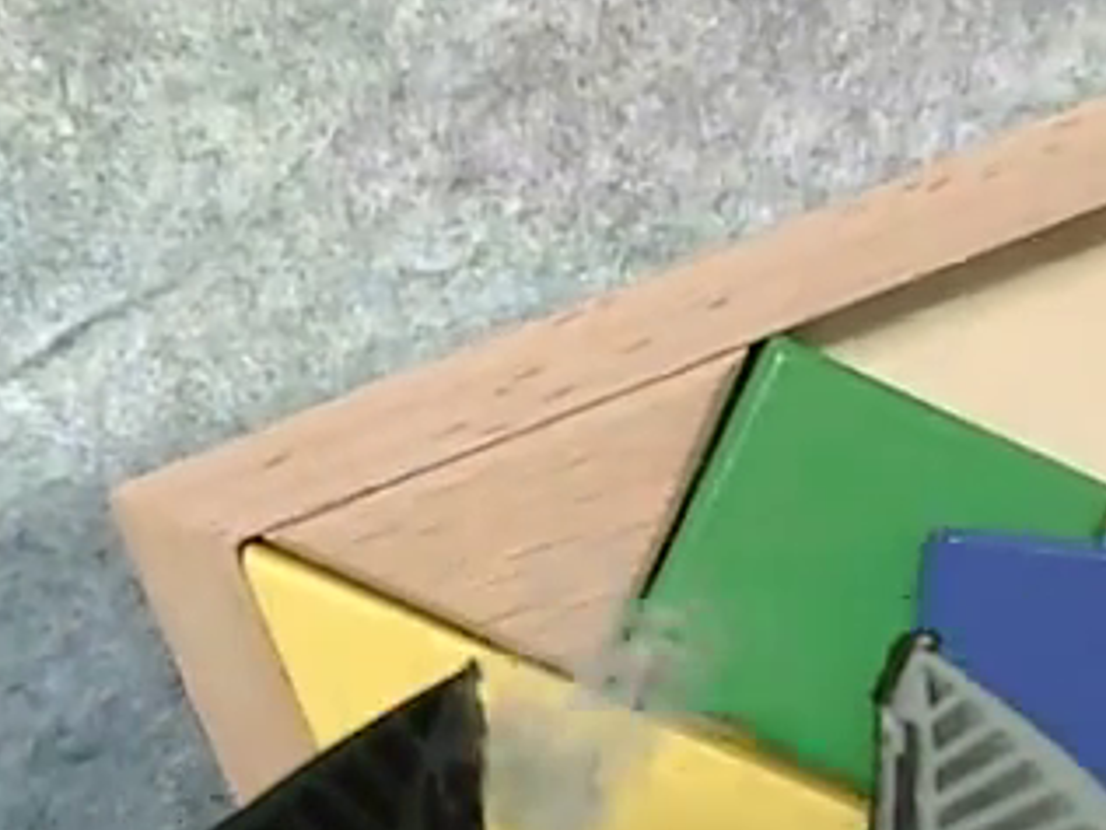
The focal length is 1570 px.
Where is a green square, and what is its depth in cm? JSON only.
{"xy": [834, 471], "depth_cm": 14.6}
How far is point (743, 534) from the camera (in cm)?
14.6
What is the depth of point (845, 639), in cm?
14.6
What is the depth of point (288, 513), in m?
0.148
